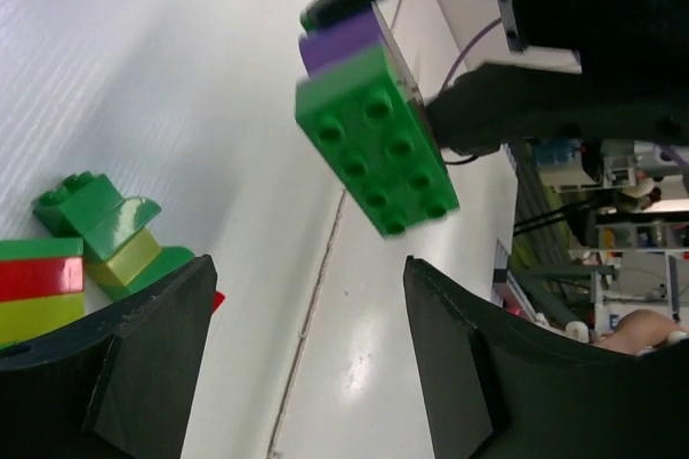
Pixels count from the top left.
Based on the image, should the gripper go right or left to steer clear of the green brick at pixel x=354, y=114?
left
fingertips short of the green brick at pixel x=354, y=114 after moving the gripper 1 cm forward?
yep
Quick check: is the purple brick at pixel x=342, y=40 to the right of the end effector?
yep
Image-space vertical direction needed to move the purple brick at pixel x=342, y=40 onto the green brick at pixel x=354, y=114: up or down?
down
